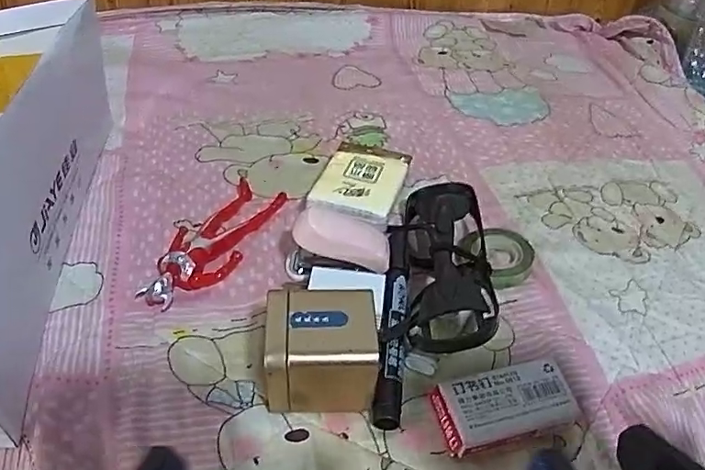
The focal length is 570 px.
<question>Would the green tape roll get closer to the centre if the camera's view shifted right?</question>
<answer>Yes.</answer>
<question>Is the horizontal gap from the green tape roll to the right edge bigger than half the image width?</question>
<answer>No.</answer>
